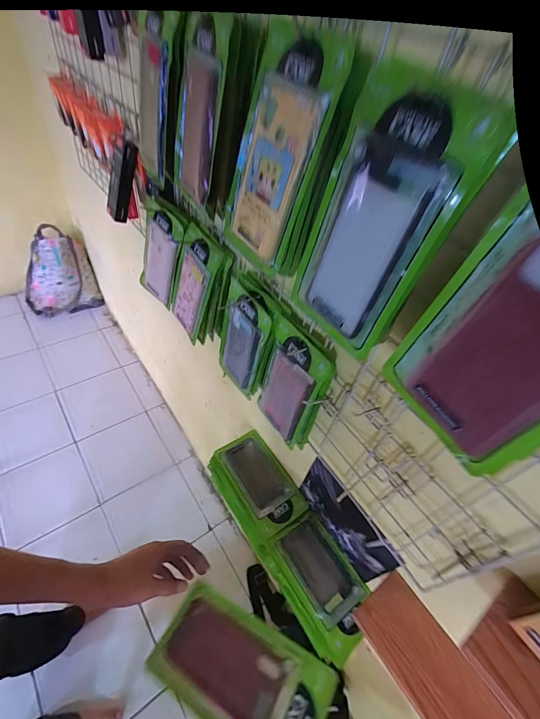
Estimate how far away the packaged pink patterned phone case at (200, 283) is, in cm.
63.8
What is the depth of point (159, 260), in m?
0.682
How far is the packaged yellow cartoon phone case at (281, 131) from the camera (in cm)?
35.5
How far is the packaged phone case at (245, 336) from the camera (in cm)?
58.9
